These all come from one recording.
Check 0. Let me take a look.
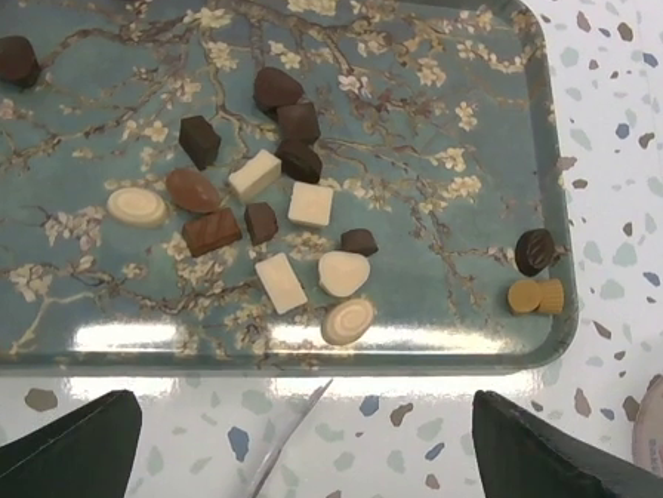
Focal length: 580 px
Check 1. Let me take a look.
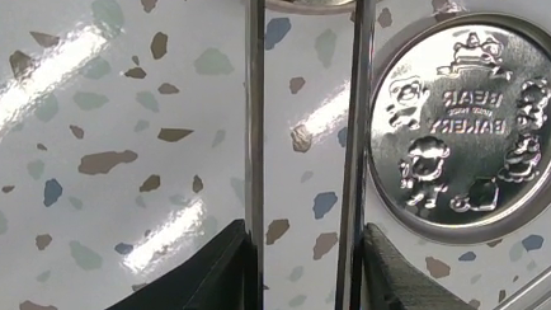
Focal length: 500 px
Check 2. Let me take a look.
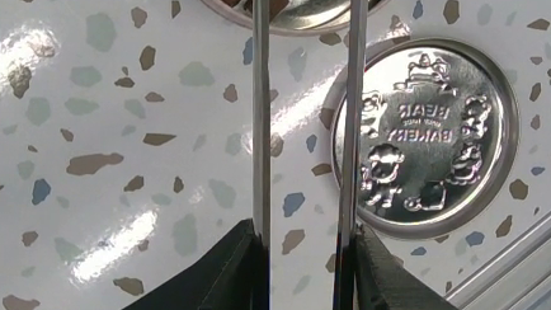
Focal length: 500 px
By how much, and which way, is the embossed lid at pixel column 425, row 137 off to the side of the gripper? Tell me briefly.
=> Just about 7.4 centimeters to the right.
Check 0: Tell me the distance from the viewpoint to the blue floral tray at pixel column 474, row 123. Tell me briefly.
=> It's 44.4 centimeters away.
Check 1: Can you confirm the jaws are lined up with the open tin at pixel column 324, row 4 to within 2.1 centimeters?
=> Yes
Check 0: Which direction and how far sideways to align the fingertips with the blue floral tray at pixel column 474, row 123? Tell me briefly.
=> It comes to 11.8 centimeters to the right.
